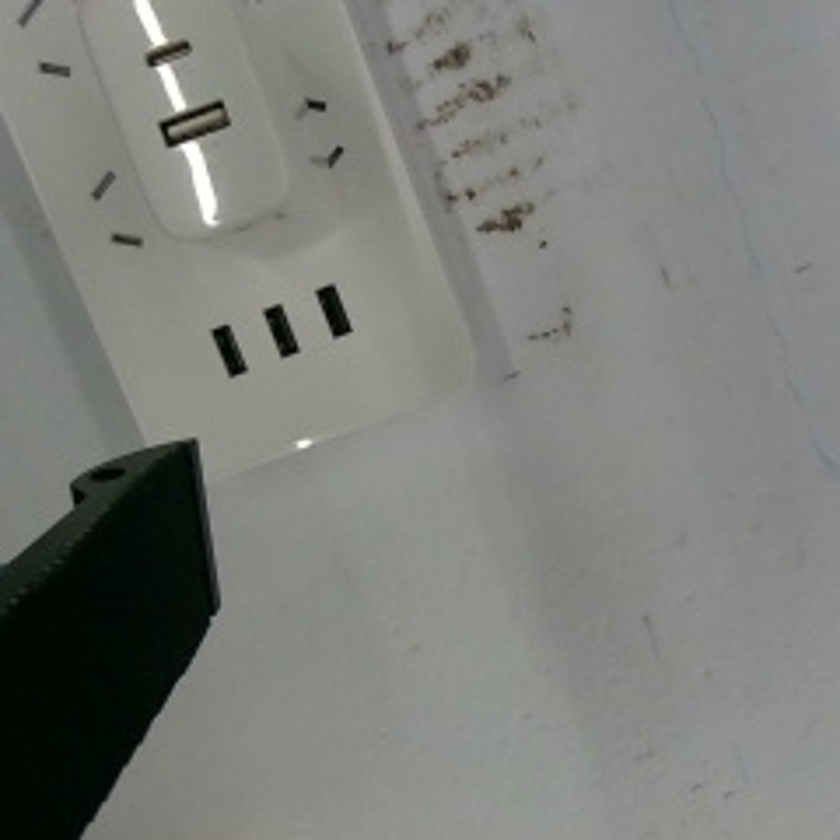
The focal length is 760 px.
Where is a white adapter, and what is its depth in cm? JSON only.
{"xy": [194, 110], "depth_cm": 17.8}
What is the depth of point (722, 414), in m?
0.22
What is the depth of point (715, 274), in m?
0.21
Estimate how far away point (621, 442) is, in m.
0.22
